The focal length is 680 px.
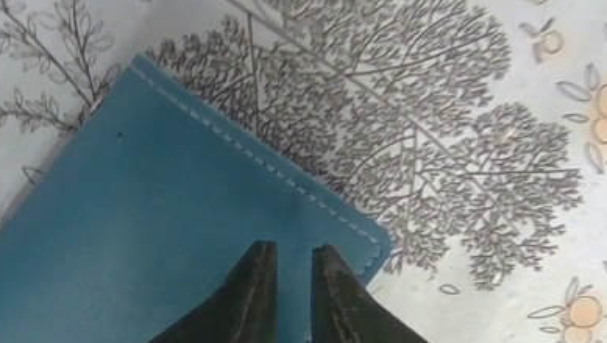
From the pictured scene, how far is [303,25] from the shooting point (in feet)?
0.559

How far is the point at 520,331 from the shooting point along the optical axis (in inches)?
7.54

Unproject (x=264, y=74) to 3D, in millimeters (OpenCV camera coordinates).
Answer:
(-10, -25, 172)

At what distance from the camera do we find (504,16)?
175 millimetres

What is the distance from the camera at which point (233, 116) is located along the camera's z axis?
173mm

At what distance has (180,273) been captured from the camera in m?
0.161

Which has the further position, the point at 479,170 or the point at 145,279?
the point at 479,170

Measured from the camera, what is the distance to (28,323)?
16.2 cm

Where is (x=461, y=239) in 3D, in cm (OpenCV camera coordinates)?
(4.3, 1.9, 18.5)

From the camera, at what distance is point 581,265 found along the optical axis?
189 millimetres

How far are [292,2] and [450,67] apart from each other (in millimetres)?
44

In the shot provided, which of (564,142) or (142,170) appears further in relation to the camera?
(564,142)

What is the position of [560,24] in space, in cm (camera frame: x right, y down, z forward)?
(6.7, -3.8, 17.6)

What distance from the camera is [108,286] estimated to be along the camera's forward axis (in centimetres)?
16.1

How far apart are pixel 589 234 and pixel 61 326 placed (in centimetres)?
14.2

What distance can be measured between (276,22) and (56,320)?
0.091 metres

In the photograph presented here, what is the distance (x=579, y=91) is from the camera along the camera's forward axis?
180 millimetres

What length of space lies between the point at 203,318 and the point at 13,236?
88 mm

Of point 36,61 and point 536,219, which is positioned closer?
point 36,61

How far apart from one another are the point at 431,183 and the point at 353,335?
0.312 ft

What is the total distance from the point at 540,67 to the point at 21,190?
138mm
